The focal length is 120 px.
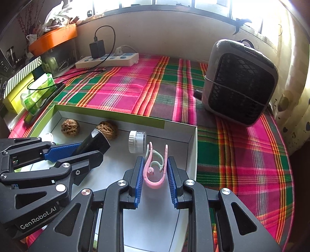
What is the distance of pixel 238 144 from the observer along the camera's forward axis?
15.5 cm

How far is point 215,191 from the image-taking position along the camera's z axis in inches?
2.72

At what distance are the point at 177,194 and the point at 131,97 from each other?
0.191 m

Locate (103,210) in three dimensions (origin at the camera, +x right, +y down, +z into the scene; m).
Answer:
(-0.028, 0.045, 0.051)

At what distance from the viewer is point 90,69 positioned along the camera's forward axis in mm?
329

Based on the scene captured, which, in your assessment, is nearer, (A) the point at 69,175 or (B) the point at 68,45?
(A) the point at 69,175

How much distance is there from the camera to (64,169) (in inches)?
2.77

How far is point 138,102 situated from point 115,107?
41 mm

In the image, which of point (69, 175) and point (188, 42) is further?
point (188, 42)

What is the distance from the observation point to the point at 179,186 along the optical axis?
73mm

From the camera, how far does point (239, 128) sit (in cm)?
17.7

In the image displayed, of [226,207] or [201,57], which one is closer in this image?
[226,207]

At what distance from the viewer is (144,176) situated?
102mm

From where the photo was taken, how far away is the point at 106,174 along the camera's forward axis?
0.418 ft

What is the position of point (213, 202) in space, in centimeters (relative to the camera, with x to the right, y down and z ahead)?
(3.9, 4.8, 6.2)

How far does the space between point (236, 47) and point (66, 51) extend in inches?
24.62

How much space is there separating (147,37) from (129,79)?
248mm
